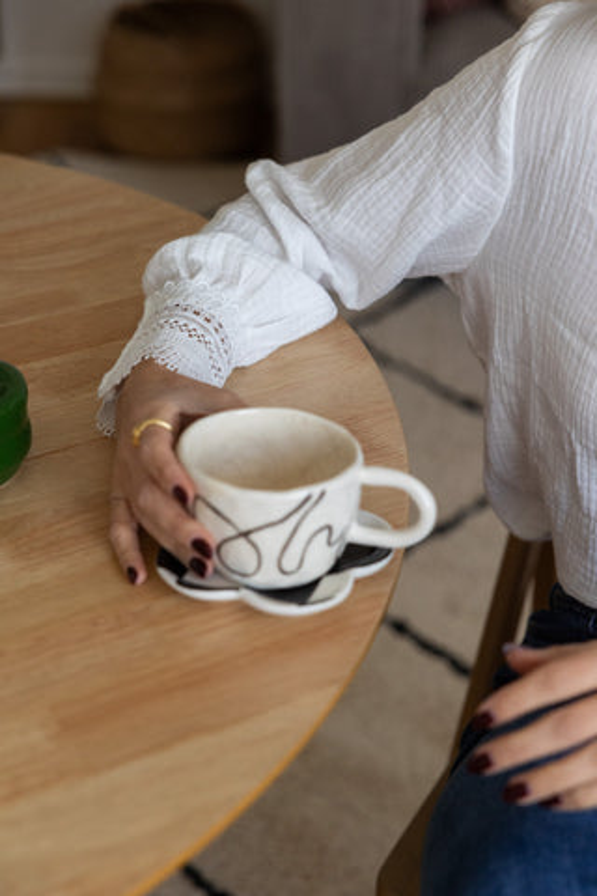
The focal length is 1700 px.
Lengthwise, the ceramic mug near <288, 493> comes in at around 12.8 cm.
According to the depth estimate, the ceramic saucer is 85.7 cm from the camera.
